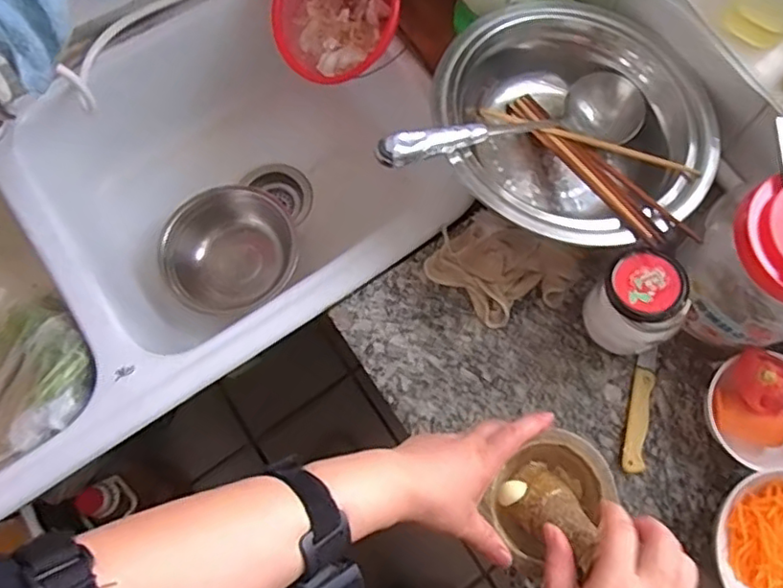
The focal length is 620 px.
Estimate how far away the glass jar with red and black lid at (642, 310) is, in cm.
59.4
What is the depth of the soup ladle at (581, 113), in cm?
58.7
